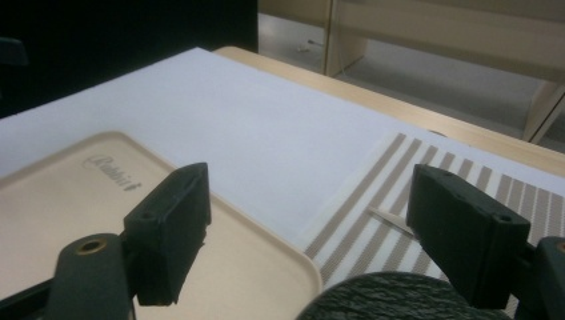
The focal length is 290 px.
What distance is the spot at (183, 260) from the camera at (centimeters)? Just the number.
7.5
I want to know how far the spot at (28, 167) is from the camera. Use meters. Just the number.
0.354
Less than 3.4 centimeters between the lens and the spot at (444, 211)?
No.
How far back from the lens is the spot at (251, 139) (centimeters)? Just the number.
42.3
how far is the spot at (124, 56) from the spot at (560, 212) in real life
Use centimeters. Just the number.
120.5
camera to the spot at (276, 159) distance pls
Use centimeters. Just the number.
39.0
